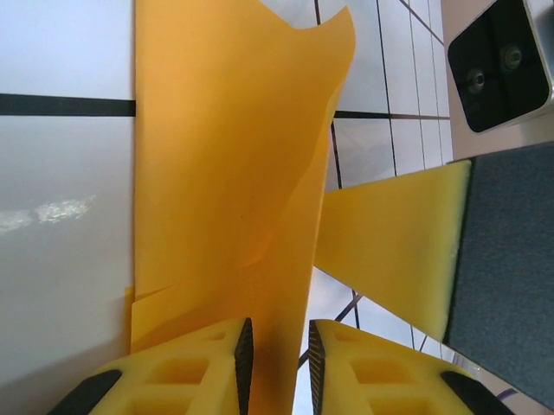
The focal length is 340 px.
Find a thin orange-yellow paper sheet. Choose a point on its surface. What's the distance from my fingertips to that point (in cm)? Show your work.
Where the fingertips would meet: at (280, 334), depth: about 9.4 cm
Thin orange-yellow paper sheet: at (239, 86), depth: about 11.4 cm
Ahead = object depth - fingertip depth = 11.4 - 9.4 = 2.0 cm
Right of the fingertips: about -1.3 cm
Down from the fingertips: about -7.5 cm
Total distance = sqrt(ahead^2 + right^2 + down^2) = sqrt(2.0^2 + (-1.3)^2 + (-7.5)^2) = 7.9 cm
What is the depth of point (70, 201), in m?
0.071
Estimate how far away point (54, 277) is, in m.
0.068
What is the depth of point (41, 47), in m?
0.067
